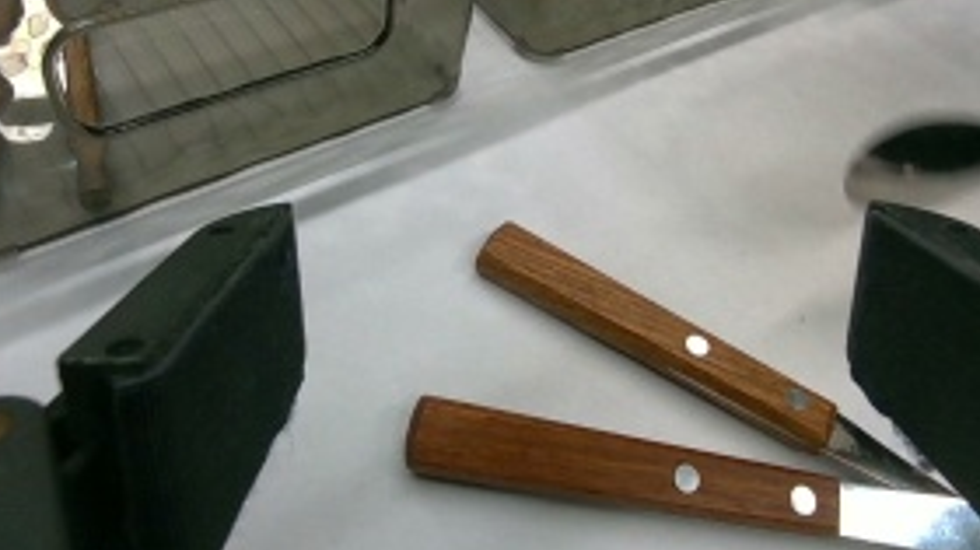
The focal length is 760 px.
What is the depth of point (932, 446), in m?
0.087
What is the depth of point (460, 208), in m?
0.224
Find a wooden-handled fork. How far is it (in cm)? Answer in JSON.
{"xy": [642, 334], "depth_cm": 19.3}
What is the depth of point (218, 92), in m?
0.193
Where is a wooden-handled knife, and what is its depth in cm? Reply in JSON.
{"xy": [600, 464], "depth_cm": 16.9}
